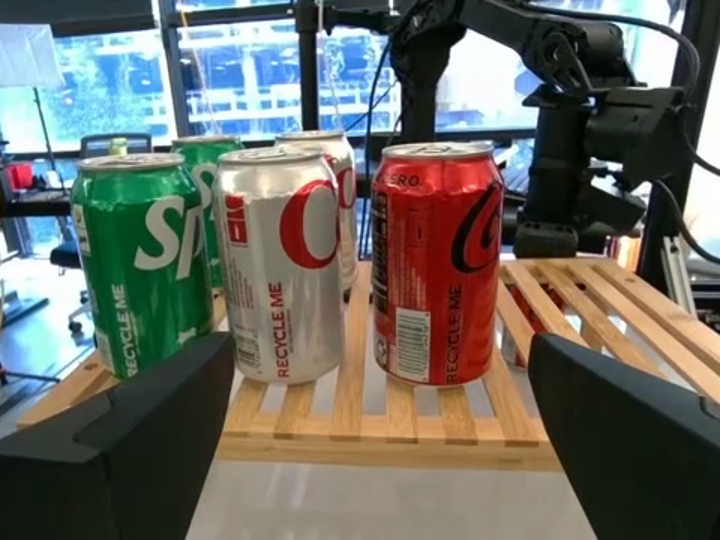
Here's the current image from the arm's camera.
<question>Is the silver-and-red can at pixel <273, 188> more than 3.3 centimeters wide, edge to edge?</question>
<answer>yes</answer>
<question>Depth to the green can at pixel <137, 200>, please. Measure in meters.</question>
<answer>about 0.233 meters</answer>
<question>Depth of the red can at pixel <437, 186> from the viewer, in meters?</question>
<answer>about 0.218 meters</answer>
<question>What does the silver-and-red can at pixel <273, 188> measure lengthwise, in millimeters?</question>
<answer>about 122 millimeters</answer>
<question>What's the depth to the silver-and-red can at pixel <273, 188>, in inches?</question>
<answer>about 8.9 inches</answer>
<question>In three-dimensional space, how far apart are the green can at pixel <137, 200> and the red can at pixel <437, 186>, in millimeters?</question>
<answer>about 141 millimeters</answer>
